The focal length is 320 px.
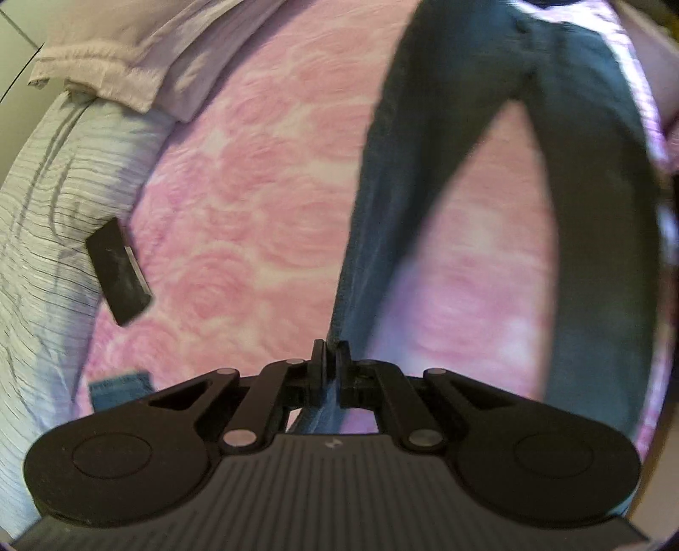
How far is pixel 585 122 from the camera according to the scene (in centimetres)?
29.4

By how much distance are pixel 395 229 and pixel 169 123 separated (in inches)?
14.19

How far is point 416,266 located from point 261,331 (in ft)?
0.564

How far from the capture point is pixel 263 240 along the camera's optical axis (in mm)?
347

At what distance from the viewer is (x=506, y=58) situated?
333mm

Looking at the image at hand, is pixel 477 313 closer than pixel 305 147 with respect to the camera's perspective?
Yes

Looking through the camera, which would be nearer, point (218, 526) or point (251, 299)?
point (218, 526)

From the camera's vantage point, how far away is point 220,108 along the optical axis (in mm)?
423

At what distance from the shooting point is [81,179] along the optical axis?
28.3cm

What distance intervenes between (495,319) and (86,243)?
1.634 feet

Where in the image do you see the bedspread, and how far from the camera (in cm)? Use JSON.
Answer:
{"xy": [254, 190], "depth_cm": 36.7}

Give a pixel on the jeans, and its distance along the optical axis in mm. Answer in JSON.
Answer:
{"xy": [446, 169], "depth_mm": 328}

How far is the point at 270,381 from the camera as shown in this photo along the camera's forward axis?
0.090 metres

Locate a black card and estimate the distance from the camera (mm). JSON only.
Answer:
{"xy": [119, 271], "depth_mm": 342}

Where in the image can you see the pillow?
(46, 211)

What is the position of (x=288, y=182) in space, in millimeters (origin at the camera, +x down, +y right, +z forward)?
(-118, -64, 361)

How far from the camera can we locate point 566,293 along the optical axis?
266 mm

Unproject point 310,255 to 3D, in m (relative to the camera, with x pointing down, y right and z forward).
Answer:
(-0.027, -0.033, 0.332)

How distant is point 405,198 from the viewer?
12.46 inches

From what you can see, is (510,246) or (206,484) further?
(510,246)

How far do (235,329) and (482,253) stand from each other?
10.63 inches

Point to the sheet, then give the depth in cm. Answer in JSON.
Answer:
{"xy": [127, 51], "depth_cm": 23.3}
